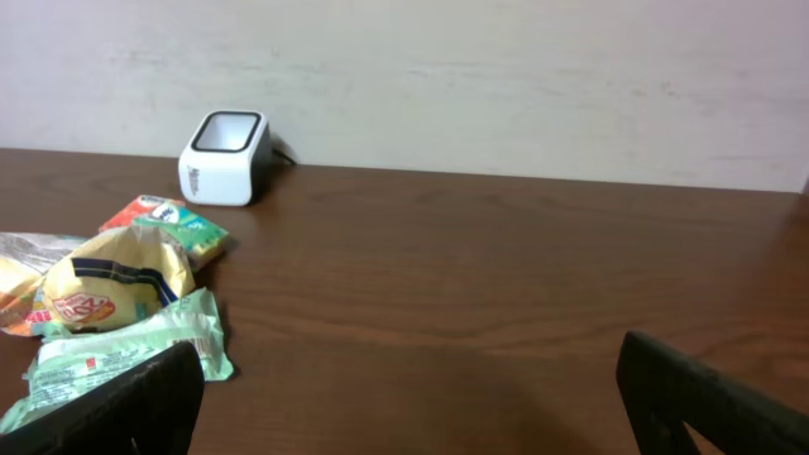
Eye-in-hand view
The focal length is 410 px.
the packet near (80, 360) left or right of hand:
Left
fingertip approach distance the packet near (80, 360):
4.9in
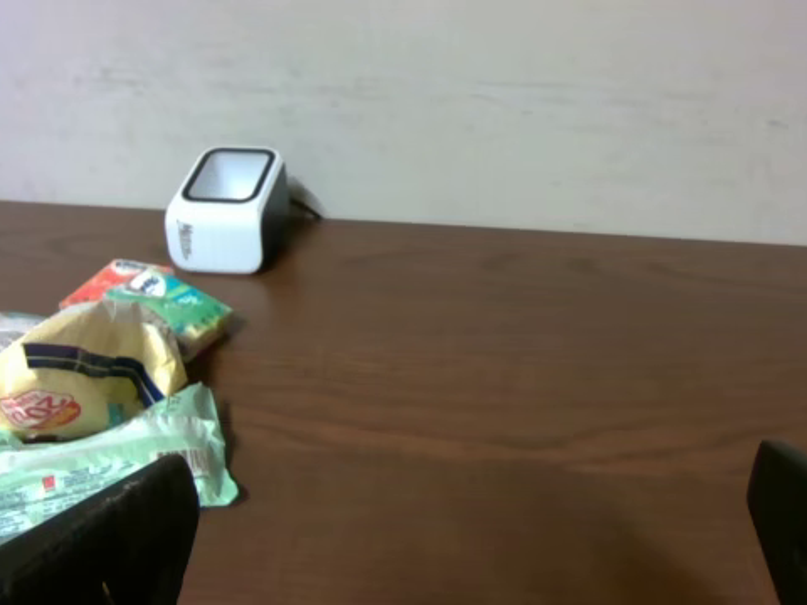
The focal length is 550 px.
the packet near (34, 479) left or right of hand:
Left
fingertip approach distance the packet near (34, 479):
5.1in
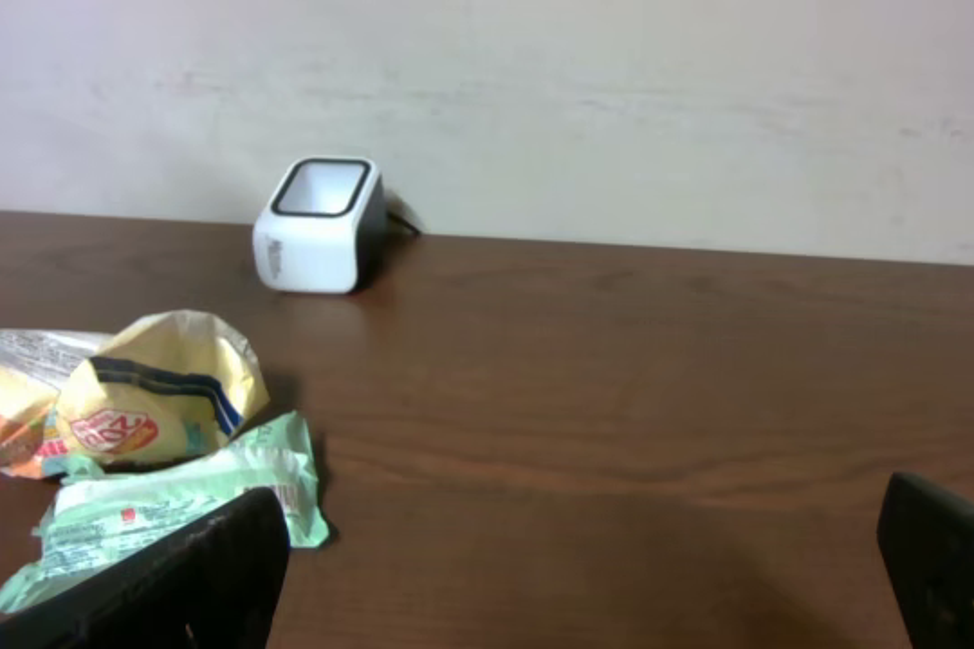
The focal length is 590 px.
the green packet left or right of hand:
Left
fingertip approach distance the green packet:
5.0in
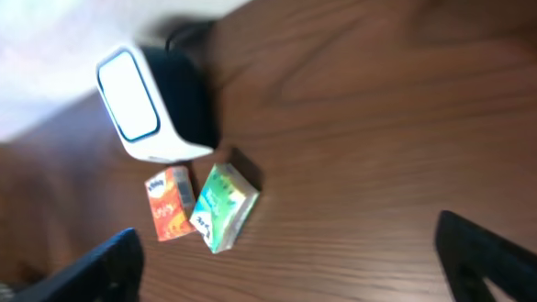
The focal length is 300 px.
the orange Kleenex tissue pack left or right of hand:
Left
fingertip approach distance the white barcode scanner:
7.8in
